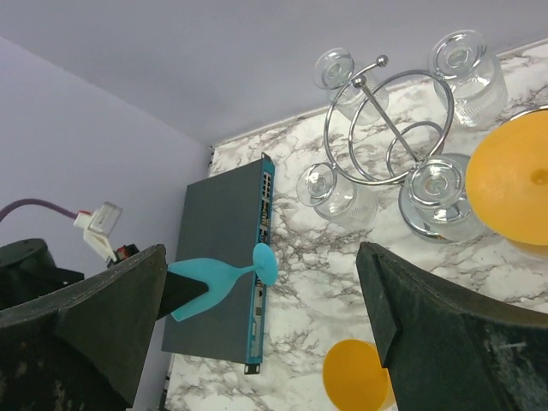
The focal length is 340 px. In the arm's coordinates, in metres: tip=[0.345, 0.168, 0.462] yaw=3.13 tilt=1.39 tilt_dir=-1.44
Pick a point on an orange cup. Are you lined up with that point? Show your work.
Orange cup: at (356, 383)
Spot straight below the gripper: (474, 333)
Error right in the image ≈ -0.109 m
Error up in the image ≈ -0.057 m
Image right, in the arm's axes = (cos(yaw), sin(yaw)) = (cos(3.13), sin(3.13)) = (-1.000, 0.012)
Image up, in the arm's axes = (-sin(yaw), cos(yaw)) = (-0.012, -1.000)
Move = error right × image right + error up × image up = -0.109 × (-1.000, 0.012) + (-0.057) × (-0.012, -1.000) = (0.110, 0.056) m
Target = tip + move = (0.345, 0.168) + (0.110, 0.056) = (0.455, 0.224) m
Distance to move = √(0.110² + 0.056²) = 0.123 m
Lined up (within 0.02 m)? 0.123 ≥ 0.02, so no
